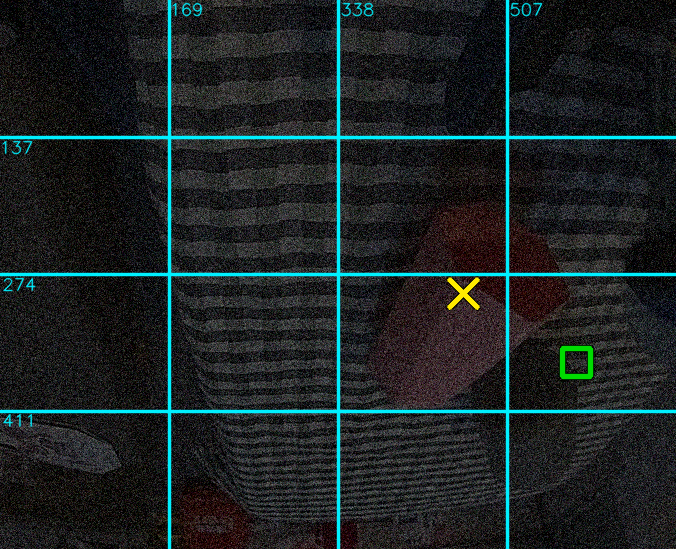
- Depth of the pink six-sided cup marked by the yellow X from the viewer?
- In camera coordinates, the pink six-sided cup marked by the yellow X has a depth of 174 mm.
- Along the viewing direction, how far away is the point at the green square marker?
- Looking through the camera, the point at the green square marker is about 314 mm away.
